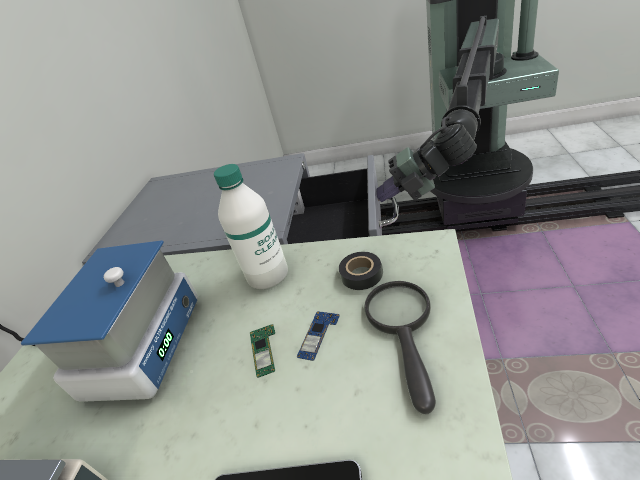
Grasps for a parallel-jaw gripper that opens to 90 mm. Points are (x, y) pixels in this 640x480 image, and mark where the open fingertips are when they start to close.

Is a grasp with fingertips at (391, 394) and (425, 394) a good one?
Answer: No

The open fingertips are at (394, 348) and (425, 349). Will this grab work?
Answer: Yes

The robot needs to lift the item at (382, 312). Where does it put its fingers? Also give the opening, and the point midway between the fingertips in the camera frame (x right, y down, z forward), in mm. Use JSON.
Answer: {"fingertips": [[363, 321], [435, 318]], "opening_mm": 90, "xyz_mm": [100, 102, 504]}

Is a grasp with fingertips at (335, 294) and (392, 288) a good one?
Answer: No

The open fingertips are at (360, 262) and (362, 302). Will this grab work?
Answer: No

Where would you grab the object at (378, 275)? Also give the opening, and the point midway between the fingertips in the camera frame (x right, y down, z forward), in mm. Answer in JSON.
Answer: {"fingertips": [[334, 278], [388, 267]], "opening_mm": 81, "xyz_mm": [61, 48, 584]}

